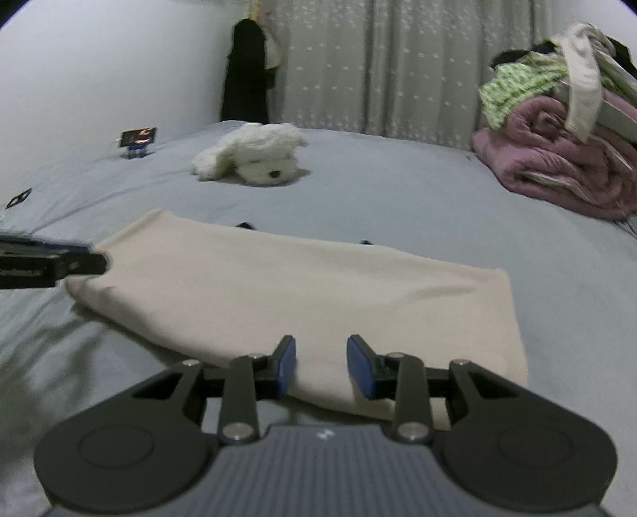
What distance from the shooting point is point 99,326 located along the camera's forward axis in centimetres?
19.0

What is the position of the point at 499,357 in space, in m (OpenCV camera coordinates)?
(0.095, 0.045, 0.136)

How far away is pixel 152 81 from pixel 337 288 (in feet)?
6.62

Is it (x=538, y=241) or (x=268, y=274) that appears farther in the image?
(x=538, y=241)

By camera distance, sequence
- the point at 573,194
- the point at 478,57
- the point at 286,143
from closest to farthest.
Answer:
1. the point at 286,143
2. the point at 573,194
3. the point at 478,57

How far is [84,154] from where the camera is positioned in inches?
43.27

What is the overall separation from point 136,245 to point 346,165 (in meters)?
0.55

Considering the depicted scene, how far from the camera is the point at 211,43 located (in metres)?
1.68

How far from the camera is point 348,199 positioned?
1.531 feet

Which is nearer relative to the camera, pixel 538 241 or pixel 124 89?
pixel 538 241

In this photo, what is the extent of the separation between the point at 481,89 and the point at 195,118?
6.355 feet

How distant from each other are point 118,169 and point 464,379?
0.97 metres

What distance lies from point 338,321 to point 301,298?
3.4 centimetres

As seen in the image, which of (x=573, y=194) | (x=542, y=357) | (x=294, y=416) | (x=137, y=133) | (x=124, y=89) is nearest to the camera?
(x=294, y=416)

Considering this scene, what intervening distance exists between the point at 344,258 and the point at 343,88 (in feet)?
7.37

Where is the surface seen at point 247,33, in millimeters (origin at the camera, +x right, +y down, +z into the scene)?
(-634, -1967, 1757)

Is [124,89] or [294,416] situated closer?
[294,416]

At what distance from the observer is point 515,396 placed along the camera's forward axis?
6.4 centimetres

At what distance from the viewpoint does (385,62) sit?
1.75 metres

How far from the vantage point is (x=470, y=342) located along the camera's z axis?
5.99 inches

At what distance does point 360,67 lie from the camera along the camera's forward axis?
1.84m

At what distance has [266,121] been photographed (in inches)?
90.43

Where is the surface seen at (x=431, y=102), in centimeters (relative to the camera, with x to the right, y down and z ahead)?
(78.8, -128.3, 183.0)
